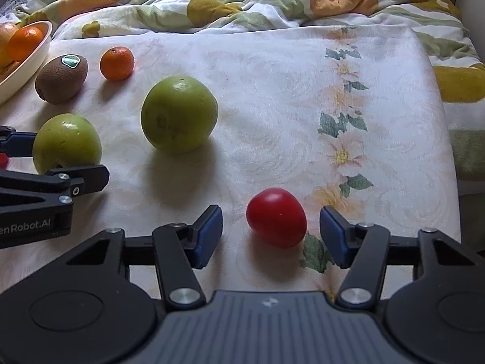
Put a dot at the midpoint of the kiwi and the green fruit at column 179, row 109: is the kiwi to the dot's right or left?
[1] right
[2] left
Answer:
[2] left
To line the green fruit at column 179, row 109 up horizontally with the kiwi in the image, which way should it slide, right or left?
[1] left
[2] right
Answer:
[1] left
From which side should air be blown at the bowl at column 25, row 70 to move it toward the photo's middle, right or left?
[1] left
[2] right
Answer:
[1] left
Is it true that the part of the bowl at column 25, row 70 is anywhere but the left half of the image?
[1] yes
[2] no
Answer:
[2] no
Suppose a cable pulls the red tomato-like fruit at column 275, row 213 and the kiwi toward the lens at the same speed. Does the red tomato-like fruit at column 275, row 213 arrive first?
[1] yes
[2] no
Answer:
[1] yes
